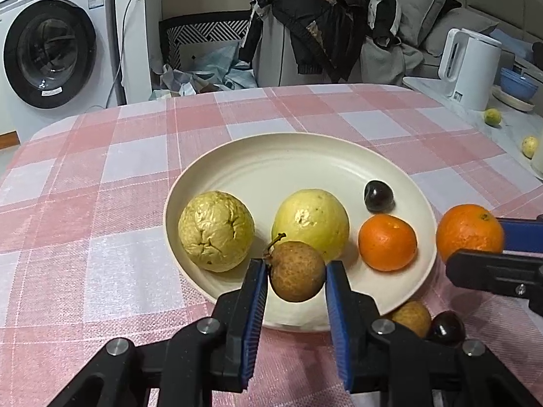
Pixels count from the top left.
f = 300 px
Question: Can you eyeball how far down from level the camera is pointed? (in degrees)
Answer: 42

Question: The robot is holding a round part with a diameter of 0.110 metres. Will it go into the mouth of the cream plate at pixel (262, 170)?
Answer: yes

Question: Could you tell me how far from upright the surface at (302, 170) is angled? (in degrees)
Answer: 83

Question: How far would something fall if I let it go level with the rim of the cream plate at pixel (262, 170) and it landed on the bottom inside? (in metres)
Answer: 0.022

